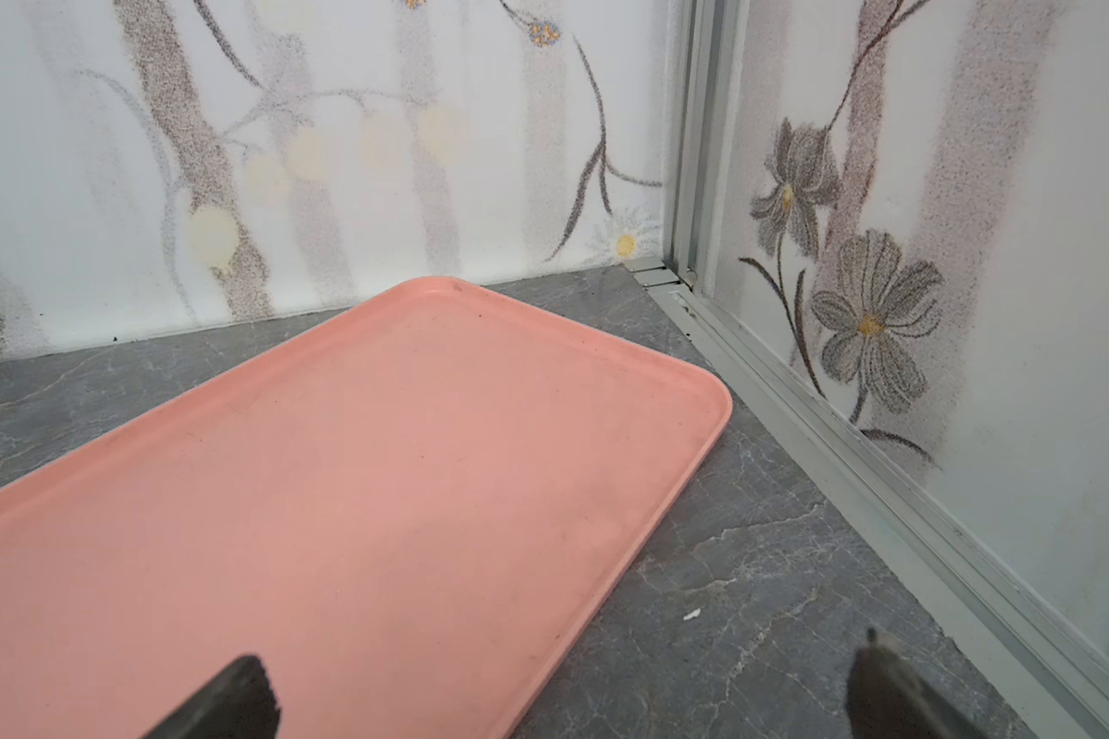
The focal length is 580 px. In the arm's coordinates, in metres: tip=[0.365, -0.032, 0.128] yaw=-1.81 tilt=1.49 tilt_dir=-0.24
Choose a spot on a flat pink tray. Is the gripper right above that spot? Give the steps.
Flat pink tray: pixel (335, 530)
Spot straight below the gripper: below the picture
Offset right in the picture ≈ -0.108 m
Offset up in the picture ≈ 0.142 m
Picture right, in the arm's axes = (cos(yaw), sin(yaw)) = (cos(-1.81), sin(-1.81)) = (-0.237, -0.972)
Picture up, in the arm's axes = (-sin(yaw), cos(yaw)) = (0.972, -0.237)
Move = offset right × picture right + offset up × picture up = -0.108 × (-0.237, -0.972) + 0.142 × (0.972, -0.237) = (0.164, 0.071) m
Goal = tip + move = (0.365, -0.032) + (0.164, 0.071) = (0.529, 0.039) m
Distance to move = √(0.164² + 0.071²) = 0.179 m
Lined up (within 0.02 m)? 0.179 ≥ 0.02, so no
